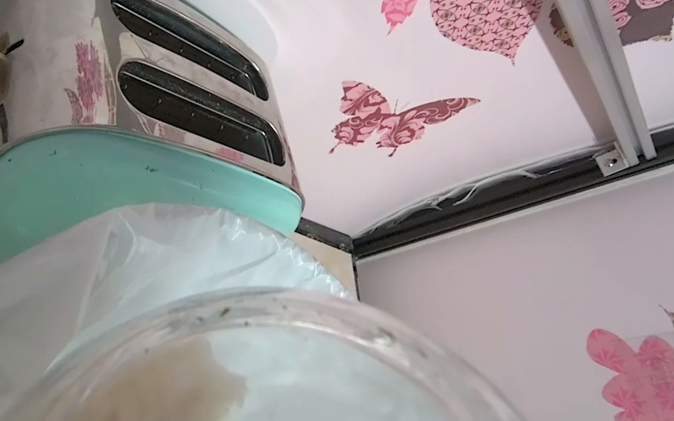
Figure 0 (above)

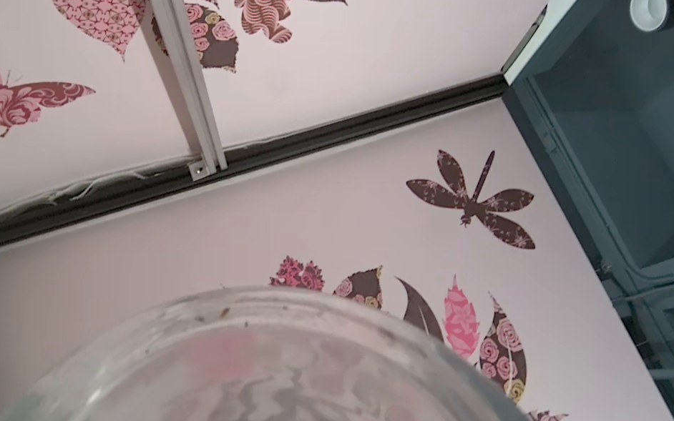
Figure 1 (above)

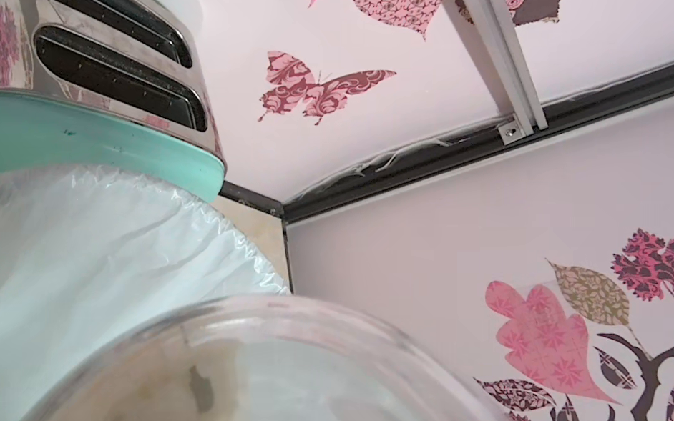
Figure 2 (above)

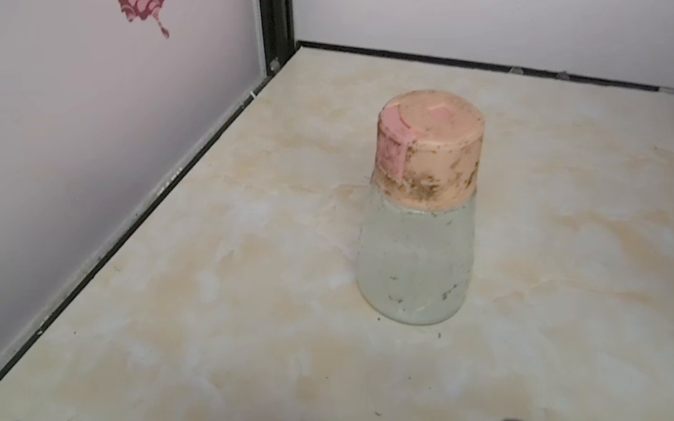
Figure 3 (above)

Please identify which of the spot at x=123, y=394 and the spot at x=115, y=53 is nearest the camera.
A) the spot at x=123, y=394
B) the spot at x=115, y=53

A) the spot at x=123, y=394

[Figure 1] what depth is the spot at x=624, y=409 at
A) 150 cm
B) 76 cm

B) 76 cm

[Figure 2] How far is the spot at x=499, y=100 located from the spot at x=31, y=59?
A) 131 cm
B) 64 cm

B) 64 cm

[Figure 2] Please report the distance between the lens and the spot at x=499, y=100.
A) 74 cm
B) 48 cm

A) 74 cm

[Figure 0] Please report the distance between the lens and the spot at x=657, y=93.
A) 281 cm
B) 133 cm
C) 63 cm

C) 63 cm

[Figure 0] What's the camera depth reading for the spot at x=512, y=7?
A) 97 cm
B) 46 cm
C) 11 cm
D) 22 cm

B) 46 cm

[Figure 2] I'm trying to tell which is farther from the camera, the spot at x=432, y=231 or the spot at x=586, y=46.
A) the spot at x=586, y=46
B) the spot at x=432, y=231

B) the spot at x=432, y=231

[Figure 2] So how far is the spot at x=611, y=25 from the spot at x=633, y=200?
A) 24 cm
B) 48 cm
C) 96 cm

A) 24 cm

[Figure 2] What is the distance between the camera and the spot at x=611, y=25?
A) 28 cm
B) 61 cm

B) 61 cm

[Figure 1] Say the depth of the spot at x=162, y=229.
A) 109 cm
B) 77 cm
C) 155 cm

B) 77 cm

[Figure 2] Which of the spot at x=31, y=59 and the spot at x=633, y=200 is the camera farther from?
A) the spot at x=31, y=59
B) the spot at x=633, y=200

B) the spot at x=633, y=200

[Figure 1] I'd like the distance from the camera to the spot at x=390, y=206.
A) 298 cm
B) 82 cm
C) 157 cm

B) 82 cm

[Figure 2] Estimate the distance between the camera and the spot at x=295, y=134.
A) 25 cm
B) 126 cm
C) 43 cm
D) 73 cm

D) 73 cm

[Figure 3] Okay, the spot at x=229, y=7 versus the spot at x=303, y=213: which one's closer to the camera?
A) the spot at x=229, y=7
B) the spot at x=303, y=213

B) the spot at x=303, y=213

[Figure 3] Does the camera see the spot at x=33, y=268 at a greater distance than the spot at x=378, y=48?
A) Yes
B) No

B) No

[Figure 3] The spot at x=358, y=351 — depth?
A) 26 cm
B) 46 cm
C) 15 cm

A) 26 cm

